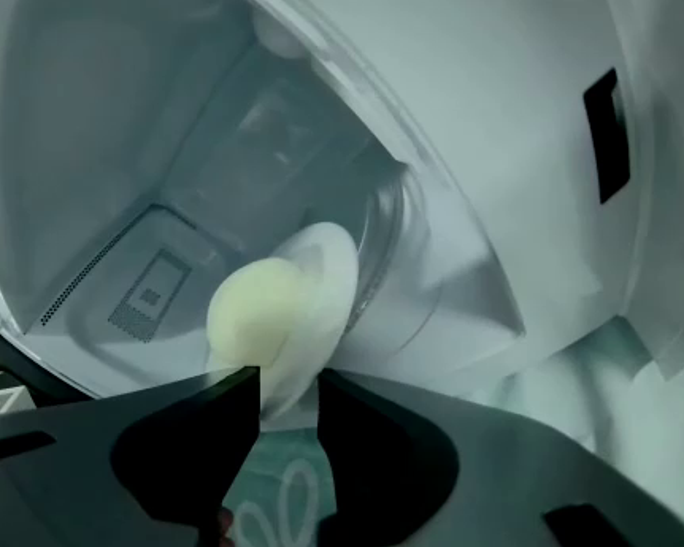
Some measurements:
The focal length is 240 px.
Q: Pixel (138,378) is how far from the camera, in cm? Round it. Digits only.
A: 17
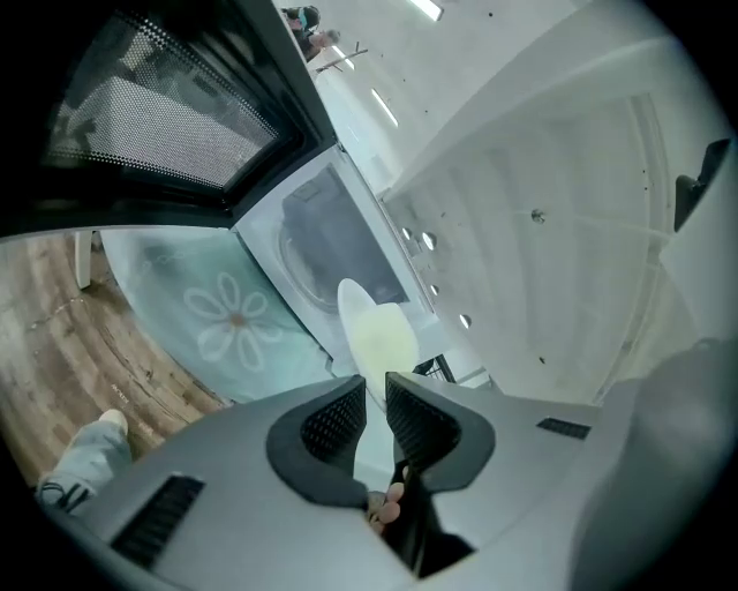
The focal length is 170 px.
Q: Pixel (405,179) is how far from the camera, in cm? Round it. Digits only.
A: 327
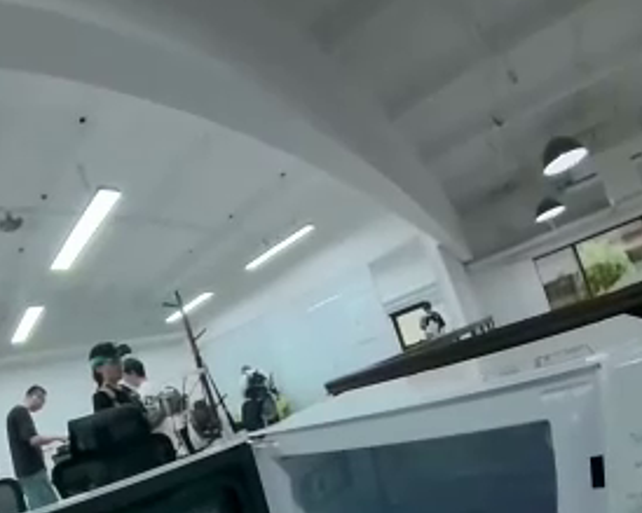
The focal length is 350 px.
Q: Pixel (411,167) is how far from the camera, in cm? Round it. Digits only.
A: 393
